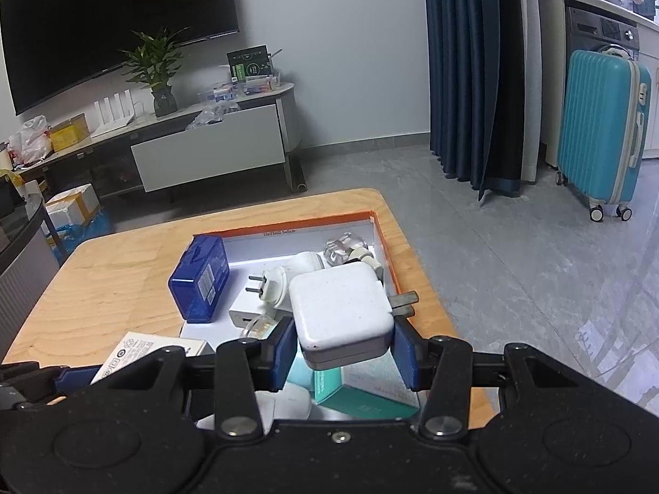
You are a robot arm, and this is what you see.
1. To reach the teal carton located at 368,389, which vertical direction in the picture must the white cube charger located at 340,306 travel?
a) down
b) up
a)
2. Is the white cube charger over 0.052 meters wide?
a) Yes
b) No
b)
